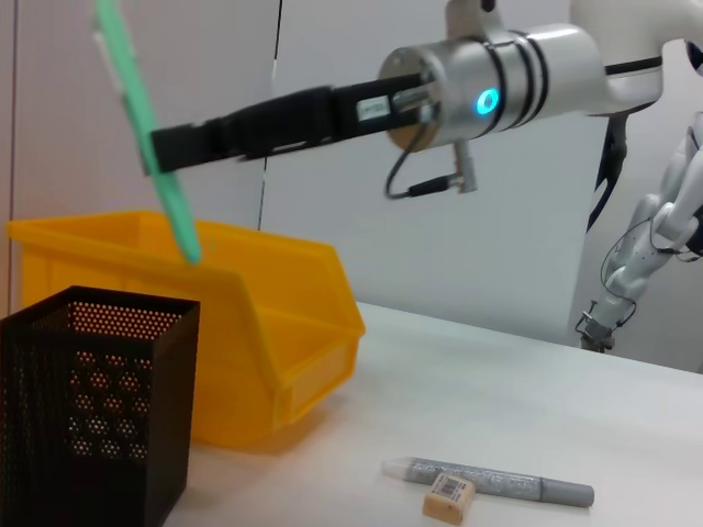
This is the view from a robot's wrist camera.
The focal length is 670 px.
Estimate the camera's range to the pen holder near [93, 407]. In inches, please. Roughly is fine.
12 in
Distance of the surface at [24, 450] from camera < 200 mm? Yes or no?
No
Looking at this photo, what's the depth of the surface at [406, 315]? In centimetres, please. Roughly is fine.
80 cm
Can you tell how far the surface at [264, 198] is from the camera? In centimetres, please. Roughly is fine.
87 cm
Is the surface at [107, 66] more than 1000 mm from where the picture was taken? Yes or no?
No
